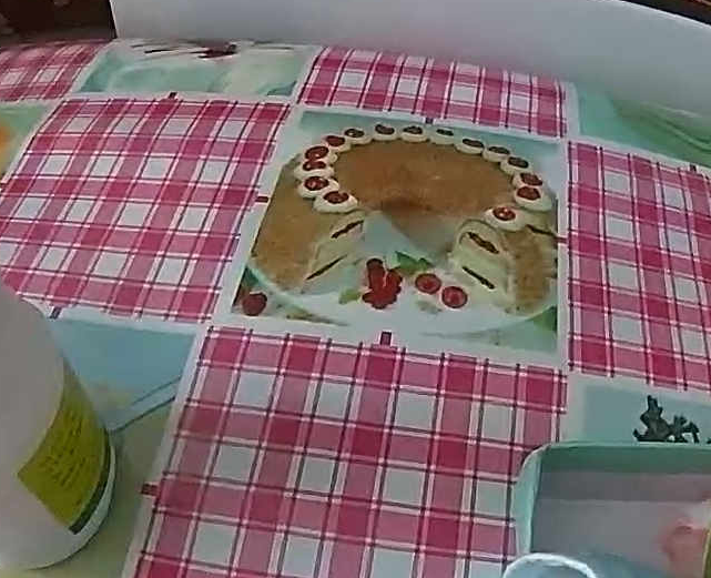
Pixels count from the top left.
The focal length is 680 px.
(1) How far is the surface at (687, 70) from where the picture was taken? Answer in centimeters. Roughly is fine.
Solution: 34 cm
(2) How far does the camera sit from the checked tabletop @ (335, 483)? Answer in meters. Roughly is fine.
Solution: 0.19 m
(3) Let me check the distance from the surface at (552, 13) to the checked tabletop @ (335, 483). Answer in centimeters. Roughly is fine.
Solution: 28 cm
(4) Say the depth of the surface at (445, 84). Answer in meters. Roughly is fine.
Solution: 0.31 m
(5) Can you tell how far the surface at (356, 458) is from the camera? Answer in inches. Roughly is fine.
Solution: 8 in
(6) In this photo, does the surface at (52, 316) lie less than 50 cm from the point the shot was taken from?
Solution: yes
